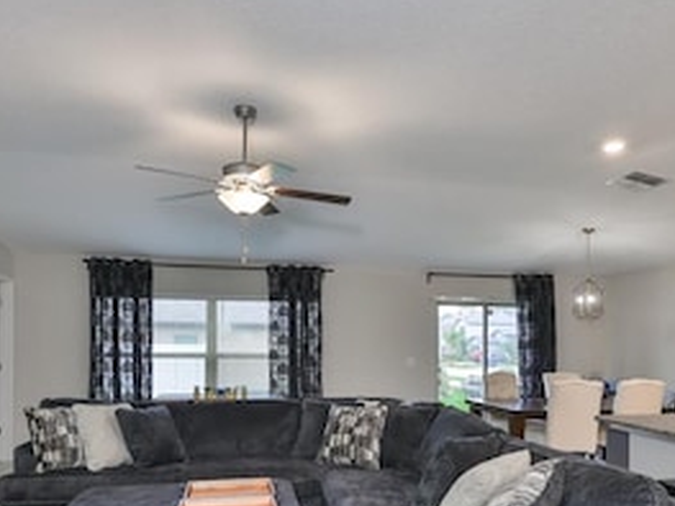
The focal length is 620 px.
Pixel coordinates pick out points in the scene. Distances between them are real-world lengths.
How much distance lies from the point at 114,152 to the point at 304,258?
342 cm

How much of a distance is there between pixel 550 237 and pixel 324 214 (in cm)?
249

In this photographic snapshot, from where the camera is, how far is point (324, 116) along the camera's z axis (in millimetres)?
3553

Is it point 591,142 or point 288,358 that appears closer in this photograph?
point 591,142

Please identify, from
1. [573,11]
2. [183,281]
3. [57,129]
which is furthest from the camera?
[183,281]

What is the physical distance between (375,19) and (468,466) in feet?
6.71

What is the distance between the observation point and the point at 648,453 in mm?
3677

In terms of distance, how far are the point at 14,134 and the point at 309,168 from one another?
1.88m

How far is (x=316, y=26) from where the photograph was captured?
102 inches

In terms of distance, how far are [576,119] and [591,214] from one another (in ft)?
7.77

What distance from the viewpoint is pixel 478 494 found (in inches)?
98.6

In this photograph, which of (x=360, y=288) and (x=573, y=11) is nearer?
(x=573, y=11)

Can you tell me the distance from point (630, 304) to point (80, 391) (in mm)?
7094

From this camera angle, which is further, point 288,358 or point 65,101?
point 288,358

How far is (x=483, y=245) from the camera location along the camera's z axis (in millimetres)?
6918

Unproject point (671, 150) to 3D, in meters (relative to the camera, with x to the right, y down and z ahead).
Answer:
(2.14, -0.64, 3.95)

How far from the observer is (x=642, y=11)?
7.86 feet

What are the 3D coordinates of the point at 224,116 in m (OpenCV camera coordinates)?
(-0.62, -0.74, 3.57)

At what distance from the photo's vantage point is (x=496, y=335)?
27.8 feet

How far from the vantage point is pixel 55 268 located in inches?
287

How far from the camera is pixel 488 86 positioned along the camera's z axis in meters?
3.11

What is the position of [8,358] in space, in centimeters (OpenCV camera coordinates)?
(-357, 119, 683)

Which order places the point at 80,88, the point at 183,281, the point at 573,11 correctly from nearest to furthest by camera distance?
the point at 573,11 < the point at 80,88 < the point at 183,281
